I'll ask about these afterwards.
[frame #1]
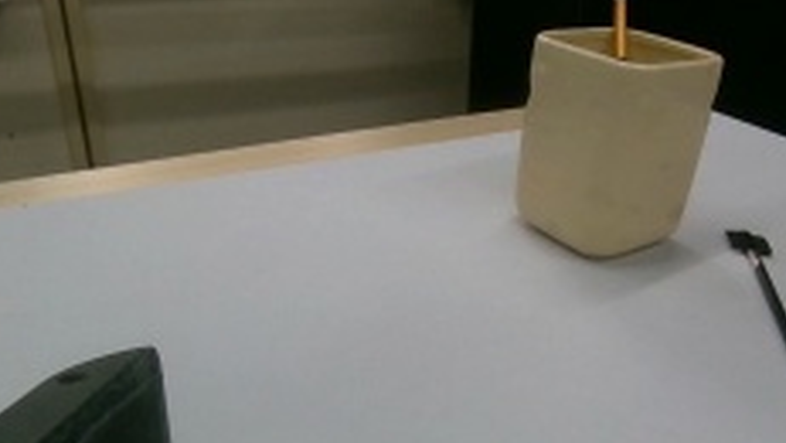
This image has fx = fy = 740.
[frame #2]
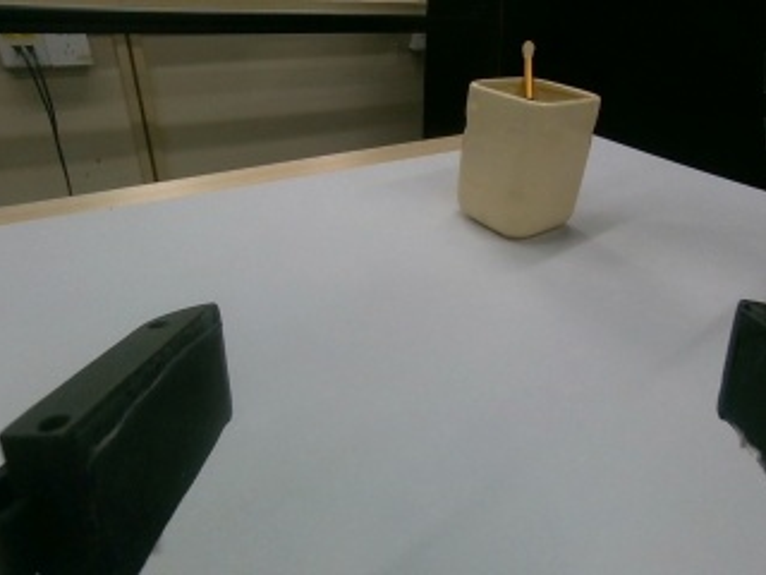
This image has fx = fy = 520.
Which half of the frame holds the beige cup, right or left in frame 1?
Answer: right
